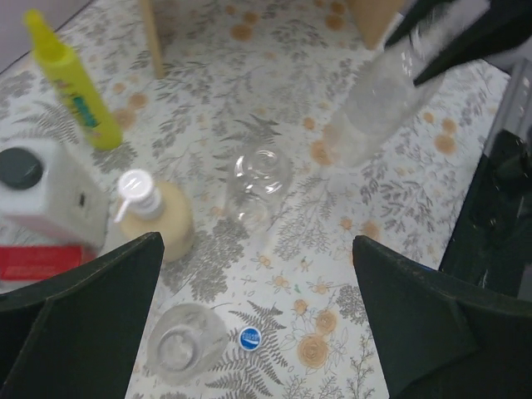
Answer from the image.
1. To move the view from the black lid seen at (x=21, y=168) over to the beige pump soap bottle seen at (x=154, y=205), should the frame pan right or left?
right
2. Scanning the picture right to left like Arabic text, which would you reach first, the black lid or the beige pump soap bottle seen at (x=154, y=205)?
the beige pump soap bottle
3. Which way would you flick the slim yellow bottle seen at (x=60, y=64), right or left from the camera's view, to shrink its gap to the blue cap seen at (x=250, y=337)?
right
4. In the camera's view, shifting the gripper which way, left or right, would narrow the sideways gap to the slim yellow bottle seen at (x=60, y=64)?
left
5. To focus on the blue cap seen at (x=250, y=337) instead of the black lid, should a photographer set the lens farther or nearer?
farther
